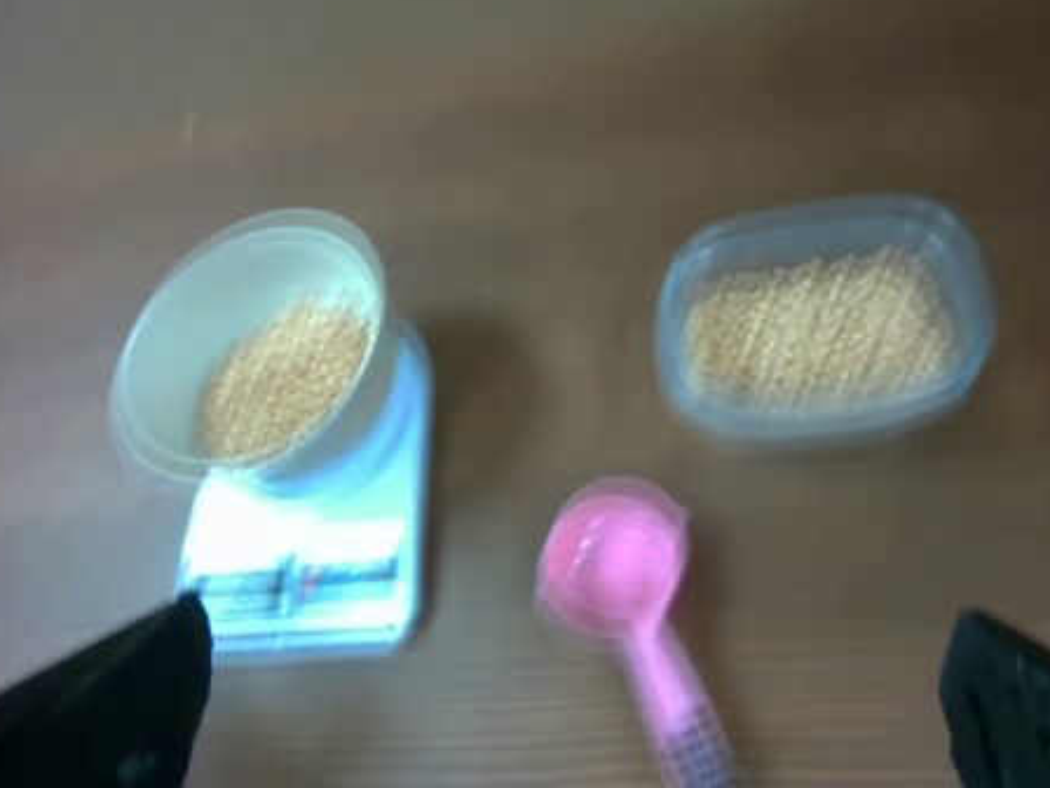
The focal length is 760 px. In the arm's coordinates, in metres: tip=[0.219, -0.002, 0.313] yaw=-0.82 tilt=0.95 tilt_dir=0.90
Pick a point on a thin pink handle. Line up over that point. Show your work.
Thin pink handle: pixel (676, 709)
Spot straight below the gripper: (706, 749)
Error right in the picture: about -0.013 m
Error up in the picture: about 0.017 m
Picture right, in the arm's axes = (cos(yaw), sin(yaw)) = (cos(-0.82), sin(-0.82)) = (0.682, -0.731)
Picture up, in the arm's axes = (-sin(yaw), cos(yaw)) = (0.731, 0.682)
Move = error right * picture right + error up * picture up = -0.013 * (0.682, -0.731) + 0.017 * (0.731, 0.682) = (0.004, 0.021) m
Goal = tip + move = (0.219, -0.002) + (0.004, 0.021) = (0.223, 0.019) m
Distance to move = sqrt(0.004^2 + 0.021^2) = 0.021 m
Lined up before the move (within 0.02 m)? 0.021 >= 0.02, so no
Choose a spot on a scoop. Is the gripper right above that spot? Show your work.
Scoop: pixel (619, 542)
Spot straight below the gripper: (706, 749)
Error right in the picture: about -0.042 m
Error up in the picture: about 0.103 m
Picture right, in the arm's axes = (cos(yaw), sin(yaw)) = (cos(-0.82), sin(-0.82)) = (0.682, -0.731)
Picture up, in the arm's axes = (-sin(yaw), cos(yaw)) = (0.731, 0.682)
Move = error right * picture right + error up * picture up = -0.042 * (0.682, -0.731) + 0.103 * (0.731, 0.682) = (0.047, 0.101) m
Goal = tip + move = (0.219, -0.002) + (0.047, 0.101) = (0.266, 0.099) m
Distance to move = sqrt(0.047^2 + 0.101^2) = 0.111 m
Lined up (within 0.02 m)? 0.111 >= 0.02, so no
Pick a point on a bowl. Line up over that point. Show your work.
Bowl: pixel (828, 228)
Spot straight below the gripper: (706, 749)
Error right in the picture: about 0.087 m
Error up in the picture: about 0.257 m
Picture right, in the arm's axes = (cos(yaw), sin(yaw)) = (cos(-0.82), sin(-0.82)) = (0.682, -0.731)
Picture up, in the arm's axes = (-sin(yaw), cos(yaw)) = (0.731, 0.682)
Move = error right * picture right + error up * picture up = 0.087 * (0.682, -0.731) + 0.257 * (0.731, 0.682) = (0.247, 0.112) m
Goal = tip + move = (0.219, -0.002) + (0.247, 0.112) = (0.466, 0.110) m
Distance to move = sqrt(0.247^2 + 0.112^2) = 0.271 m
Lined up before the move (within 0.02 m)? 0.271 >= 0.02, so no
